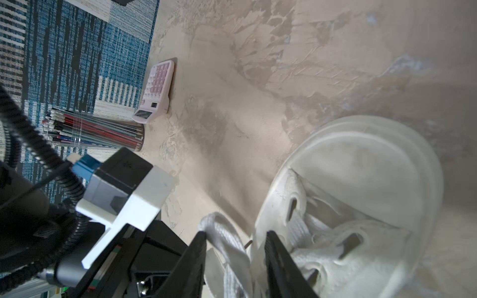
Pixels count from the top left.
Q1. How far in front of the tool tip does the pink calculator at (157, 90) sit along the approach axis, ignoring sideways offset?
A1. around 33.4 cm

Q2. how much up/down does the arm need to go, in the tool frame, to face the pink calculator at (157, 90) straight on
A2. up: 2.4 cm

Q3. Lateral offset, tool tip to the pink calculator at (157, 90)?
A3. left: 17.3 cm

